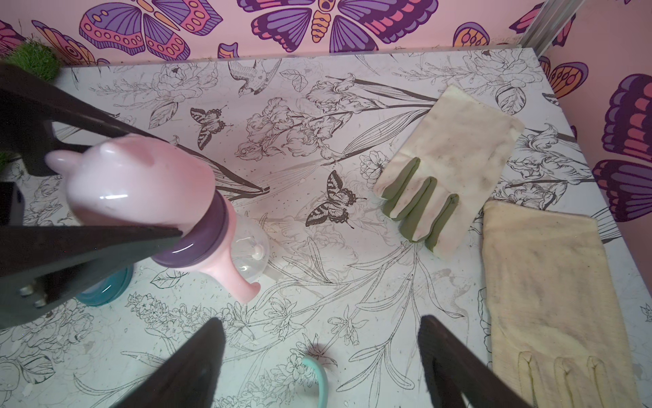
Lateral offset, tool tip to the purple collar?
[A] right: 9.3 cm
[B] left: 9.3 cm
B
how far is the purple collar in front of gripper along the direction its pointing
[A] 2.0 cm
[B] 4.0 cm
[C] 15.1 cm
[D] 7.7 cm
D
